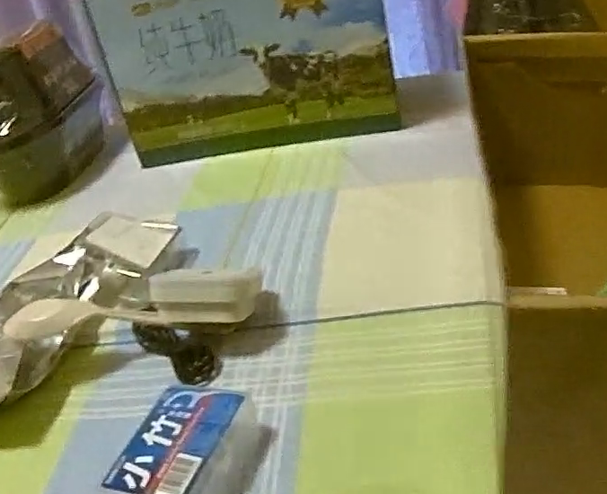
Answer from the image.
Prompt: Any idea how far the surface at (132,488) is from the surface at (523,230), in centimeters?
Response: Best guess: 32.3cm.

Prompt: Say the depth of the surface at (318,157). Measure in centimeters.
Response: I'd say 63.5cm.

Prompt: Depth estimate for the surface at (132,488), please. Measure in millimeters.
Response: 291mm from the camera.

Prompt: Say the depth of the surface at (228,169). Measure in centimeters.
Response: It's 65.0cm away.

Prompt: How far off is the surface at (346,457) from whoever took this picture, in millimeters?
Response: About 325mm from the camera.

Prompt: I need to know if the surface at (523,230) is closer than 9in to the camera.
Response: Nope

